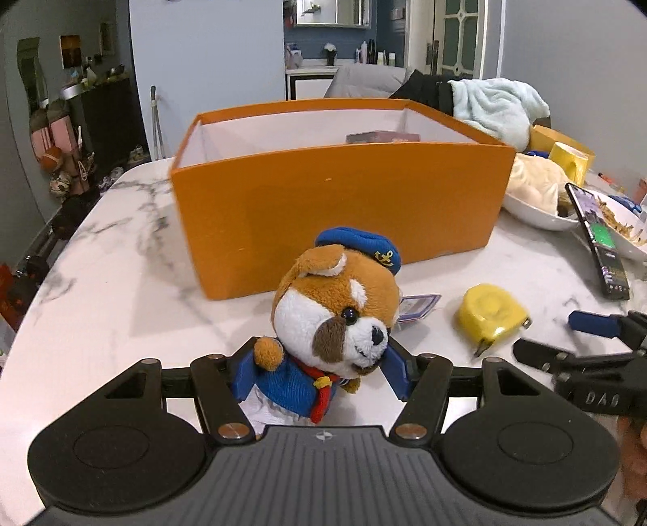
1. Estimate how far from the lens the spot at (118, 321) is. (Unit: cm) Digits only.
22.1
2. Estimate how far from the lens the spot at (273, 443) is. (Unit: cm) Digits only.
5.7
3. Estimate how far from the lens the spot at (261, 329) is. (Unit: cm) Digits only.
22.2
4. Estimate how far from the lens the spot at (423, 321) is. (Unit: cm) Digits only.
22.8
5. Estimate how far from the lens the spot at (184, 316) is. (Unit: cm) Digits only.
23.0
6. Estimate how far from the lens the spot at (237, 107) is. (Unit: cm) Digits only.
32.5
